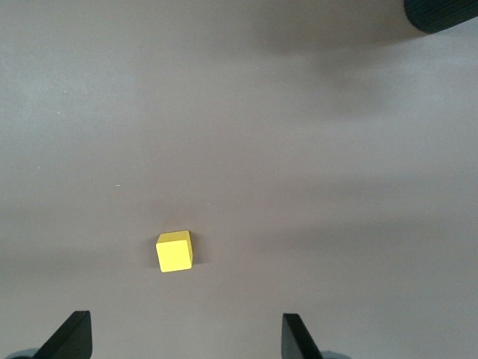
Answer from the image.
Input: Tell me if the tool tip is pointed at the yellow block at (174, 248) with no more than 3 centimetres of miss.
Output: No.
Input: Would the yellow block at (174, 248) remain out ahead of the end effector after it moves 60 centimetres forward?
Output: No.
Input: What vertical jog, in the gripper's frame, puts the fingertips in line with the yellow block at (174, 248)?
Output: Down by 4.8 centimetres.
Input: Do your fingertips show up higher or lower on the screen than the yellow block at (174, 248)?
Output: Lower.
